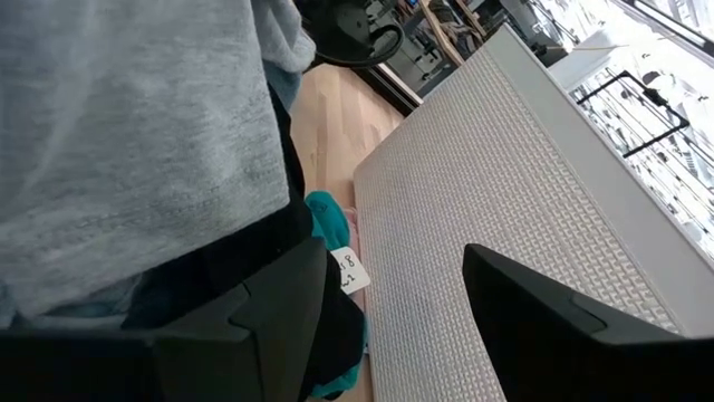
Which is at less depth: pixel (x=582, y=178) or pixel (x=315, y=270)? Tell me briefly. The closer one is pixel (x=315, y=270).
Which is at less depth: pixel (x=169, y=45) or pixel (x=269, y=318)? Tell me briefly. The closer one is pixel (x=269, y=318).
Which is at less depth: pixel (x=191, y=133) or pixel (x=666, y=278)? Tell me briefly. The closer one is pixel (x=191, y=133).
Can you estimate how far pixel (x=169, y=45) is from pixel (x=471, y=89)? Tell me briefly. Estimated: 28.2 centimeters.
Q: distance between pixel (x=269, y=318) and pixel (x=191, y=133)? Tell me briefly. Close to 5.6 centimeters.
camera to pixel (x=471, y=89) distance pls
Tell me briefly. Around 31.8 centimeters.
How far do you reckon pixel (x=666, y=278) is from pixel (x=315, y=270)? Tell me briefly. 16.6 centimeters or so.
